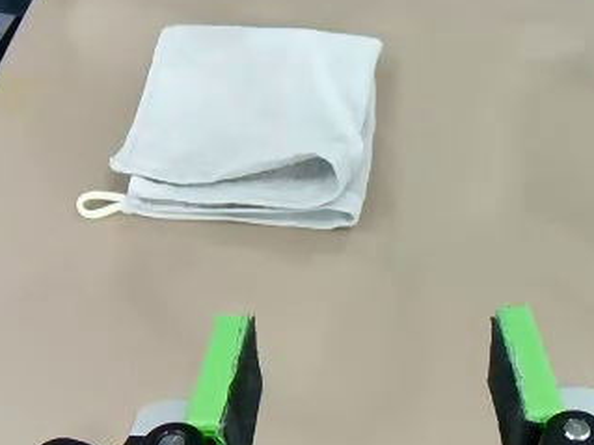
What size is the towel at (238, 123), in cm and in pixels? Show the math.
True span: about 19.1 cm
Endpoints: (136, 116), (373, 133)
Apparent span = sqrt((373 - 136)^2 + (133 - 116)^2) = 238 px
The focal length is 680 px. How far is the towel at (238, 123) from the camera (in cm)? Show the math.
Distance = focal length * true span / apparent span = 680 * 19.1 / 238 = 54.6 cm
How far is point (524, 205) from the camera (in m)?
0.494
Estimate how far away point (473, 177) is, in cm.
50.6
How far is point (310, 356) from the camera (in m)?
0.428
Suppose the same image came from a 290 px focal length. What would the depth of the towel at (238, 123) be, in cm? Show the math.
Distance = focal length * true span / apparent span = 290 * 19.1 / 238 = 23.3 cm
